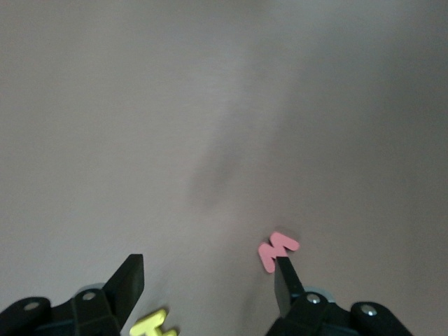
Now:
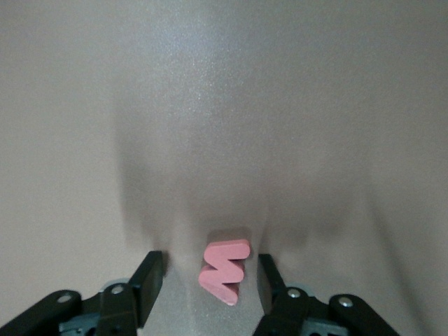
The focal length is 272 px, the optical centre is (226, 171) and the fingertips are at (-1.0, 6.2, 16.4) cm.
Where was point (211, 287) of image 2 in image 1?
[263, 257]
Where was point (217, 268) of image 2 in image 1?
[274, 247]
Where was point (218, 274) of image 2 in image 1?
[272, 250]
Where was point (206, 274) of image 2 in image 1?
[265, 247]
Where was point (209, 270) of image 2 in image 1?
[268, 246]
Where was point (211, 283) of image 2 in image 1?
[265, 255]
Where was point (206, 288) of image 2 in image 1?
[260, 256]
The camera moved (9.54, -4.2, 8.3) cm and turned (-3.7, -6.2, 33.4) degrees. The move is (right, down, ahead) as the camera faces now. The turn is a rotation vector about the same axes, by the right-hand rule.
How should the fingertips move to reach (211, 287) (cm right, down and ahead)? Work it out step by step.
In image 1: (263, 257)
Lens distortion: small
With the camera's turn undone = (263, 257) rotated by (3.7, 6.2, -33.4) degrees = (328, 198)
Shift in x = 328 − 211 = 117 px
Pixels from centre = 328 − 226 = 102 px
Depth = (focal length × move right − pixels from centre × move ahead) ÷ shift = (272 × 9.54 − 102 × 8.3) ÷ 117 = (2594.88 − 846.6) ÷ 117 = 1748.28 ÷ 117 = 14.9 cm
Right of the camera = (x − centre x) × depth ÷ focal length = (211 − 226) × 14.9 ÷ 272 = -0.8 cm
Down from the camera = (y − centre y) × depth ÷ focal length = (287 − 171) × 14.9 ÷ 272 = 6.4 cm
Offset = (right, down, depth) − fingertips = (-0.8, 6.4, 14.9) − (-1.0, 6.2, 16.4) = (0.2, 0.2, -1.5) cm
If I closed now, would that point be between the fingertips? yes
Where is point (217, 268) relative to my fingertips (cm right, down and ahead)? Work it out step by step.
In image 1: (274, 247)
Lens distortion: small
With the camera's turn undone = (274, 247) rotated by (3.7, 6.2, -33.4) degrees = (333, 184)
Shift in x = 333 − 217 = 116 px
Pixels from centre = 333 − 226 = 107 px
Depth = (focal length × move right − pixels from centre × move ahead) ÷ shift = (272 × 9.54 − 107 × 8.3) ÷ 116 = (2594.88 − 888.1) ÷ 116 = 1706.78 ÷ 116 = 14.7 cm
Right of the camera = (x − centre x) × depth ÷ focal length = (217 − 226) × 14.7 ÷ 272 = -0.5 cm
Down from the camera = (y − centre y) × depth ÷ focal length = (268 − 171) × 14.7 ÷ 272 = 5.2 cm
Offset = (right, down, depth) − fingertips = (-0.5, 5.2, 14.7) − (-1.0, 6.2, 16.4) = (0.5, -1.0, -1.7) cm
If I closed now, would that point be between the fingertips? maybe
